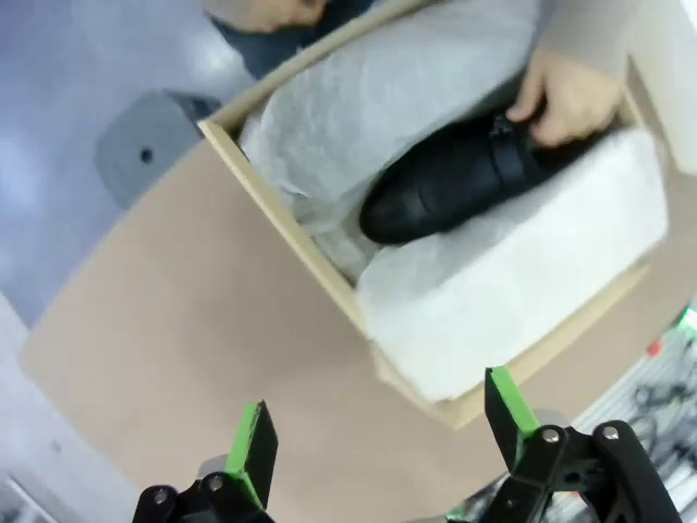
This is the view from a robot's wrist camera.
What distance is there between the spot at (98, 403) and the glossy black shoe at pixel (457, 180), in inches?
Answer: About 20.0 inches.
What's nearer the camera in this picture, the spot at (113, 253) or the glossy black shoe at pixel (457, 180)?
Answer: The glossy black shoe at pixel (457, 180).
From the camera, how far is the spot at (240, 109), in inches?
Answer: About 11.0 inches.
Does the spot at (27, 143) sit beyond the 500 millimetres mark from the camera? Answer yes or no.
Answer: Yes.
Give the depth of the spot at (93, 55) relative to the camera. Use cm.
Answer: About 101.0 centimetres.
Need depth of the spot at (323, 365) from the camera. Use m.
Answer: About 0.448 metres.
